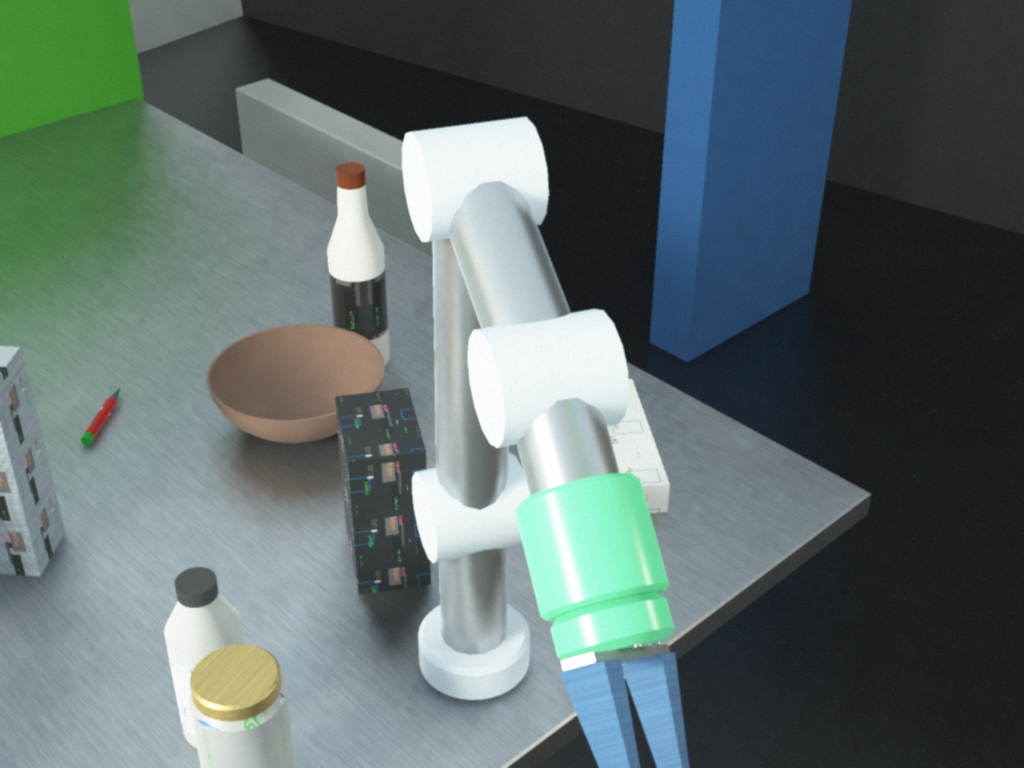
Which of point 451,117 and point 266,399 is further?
point 451,117

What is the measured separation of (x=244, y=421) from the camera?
1306 millimetres

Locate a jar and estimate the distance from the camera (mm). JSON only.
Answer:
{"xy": [241, 710], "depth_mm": 891}

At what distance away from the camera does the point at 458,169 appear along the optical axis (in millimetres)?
810

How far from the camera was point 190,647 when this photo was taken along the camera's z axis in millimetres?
971

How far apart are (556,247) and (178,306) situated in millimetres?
1720

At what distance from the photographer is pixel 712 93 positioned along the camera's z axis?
2.458 meters

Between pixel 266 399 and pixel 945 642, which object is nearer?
pixel 266 399

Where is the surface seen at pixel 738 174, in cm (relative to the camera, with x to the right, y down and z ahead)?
(44.7, -41.3, 263.0)

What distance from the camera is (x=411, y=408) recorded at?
3.785ft

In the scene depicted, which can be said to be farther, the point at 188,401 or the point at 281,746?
the point at 188,401

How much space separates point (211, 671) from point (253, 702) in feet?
0.140

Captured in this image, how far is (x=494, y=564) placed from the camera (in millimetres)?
1023

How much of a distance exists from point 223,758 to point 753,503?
0.585 meters

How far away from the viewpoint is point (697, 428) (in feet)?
4.545

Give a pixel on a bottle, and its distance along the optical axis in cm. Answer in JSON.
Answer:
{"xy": [357, 263], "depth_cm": 139.4}

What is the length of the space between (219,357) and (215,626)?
1.545ft

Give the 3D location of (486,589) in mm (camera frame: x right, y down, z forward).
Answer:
(-20, 159, 1032)

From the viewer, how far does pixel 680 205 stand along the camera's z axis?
2.629 m
